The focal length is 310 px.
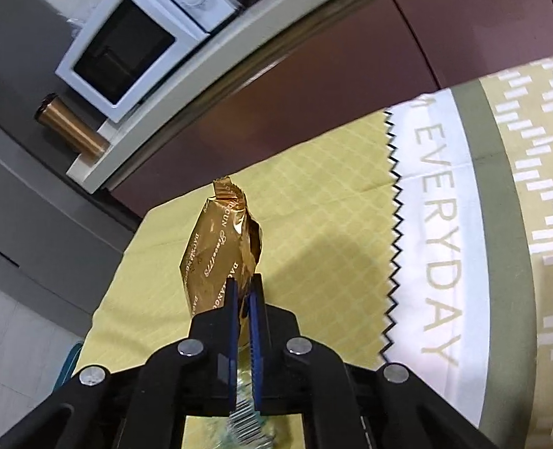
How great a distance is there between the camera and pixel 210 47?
519 millimetres

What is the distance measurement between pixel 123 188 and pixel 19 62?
0.520 meters

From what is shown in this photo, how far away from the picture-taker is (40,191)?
557 millimetres

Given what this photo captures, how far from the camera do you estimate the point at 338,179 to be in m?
0.212

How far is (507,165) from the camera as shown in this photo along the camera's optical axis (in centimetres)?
13.4

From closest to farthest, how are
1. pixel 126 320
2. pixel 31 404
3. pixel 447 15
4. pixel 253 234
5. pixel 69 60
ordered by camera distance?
pixel 253 234
pixel 126 320
pixel 447 15
pixel 69 60
pixel 31 404

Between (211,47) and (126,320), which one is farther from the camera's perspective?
(211,47)

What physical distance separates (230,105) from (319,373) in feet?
1.684

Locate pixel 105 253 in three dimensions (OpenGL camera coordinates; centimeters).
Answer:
(-43.0, -7.9, -70.6)

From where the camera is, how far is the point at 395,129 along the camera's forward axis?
19.3 cm

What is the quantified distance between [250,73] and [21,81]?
65.4cm

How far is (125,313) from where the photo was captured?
0.300 meters

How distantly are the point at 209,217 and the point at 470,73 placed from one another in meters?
0.545

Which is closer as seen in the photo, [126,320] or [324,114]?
[126,320]

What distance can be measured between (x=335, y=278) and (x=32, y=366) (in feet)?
5.114

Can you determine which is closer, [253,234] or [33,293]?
[253,234]

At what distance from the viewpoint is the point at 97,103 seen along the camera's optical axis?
2.260 ft

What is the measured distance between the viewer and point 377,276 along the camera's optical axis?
158 mm

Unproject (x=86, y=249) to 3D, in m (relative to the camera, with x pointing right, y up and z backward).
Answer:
(-0.486, -0.071, -0.695)

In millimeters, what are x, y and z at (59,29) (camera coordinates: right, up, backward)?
(-725, 669, -716)

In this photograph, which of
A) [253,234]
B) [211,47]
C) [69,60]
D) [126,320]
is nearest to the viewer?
[253,234]

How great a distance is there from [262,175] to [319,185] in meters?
0.071

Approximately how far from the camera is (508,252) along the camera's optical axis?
11.6 cm
